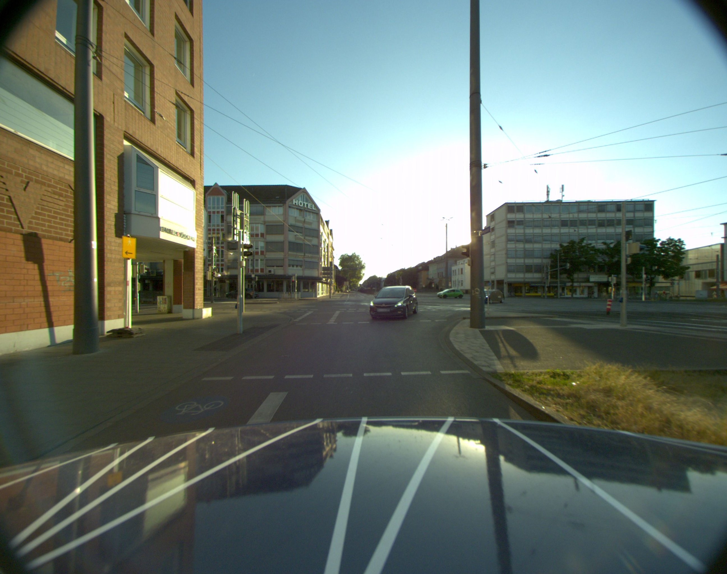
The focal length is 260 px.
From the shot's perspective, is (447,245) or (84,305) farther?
(447,245)

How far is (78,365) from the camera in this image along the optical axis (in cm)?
544

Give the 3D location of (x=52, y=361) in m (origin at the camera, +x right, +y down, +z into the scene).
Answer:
(-6.85, 1.57, 5.59)

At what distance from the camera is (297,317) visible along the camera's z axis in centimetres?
1471

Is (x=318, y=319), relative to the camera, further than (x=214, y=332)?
Yes

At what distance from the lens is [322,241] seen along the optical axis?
52575mm

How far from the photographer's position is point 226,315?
1516 cm

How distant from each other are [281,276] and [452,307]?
30.9 m

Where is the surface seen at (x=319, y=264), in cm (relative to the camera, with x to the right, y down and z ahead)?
(-841, -462, 4776)

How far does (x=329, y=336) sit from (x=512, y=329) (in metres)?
6.75

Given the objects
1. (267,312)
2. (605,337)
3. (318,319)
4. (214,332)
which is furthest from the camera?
(267,312)

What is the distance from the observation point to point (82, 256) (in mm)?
5663

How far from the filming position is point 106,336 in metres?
7.34

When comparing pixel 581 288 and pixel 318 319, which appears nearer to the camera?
pixel 318 319

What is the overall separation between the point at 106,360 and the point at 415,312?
12.7m

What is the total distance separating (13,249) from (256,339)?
5.62m

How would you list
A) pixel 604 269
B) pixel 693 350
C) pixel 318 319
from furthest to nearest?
pixel 604 269 > pixel 318 319 > pixel 693 350

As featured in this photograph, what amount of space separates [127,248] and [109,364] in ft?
12.3

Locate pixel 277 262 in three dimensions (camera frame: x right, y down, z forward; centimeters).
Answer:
(-1486, -474, 4358)

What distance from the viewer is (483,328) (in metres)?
8.90

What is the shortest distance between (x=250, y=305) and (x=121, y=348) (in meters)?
17.6

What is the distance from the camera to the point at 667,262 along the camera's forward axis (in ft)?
147

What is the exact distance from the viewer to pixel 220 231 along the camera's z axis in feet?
142
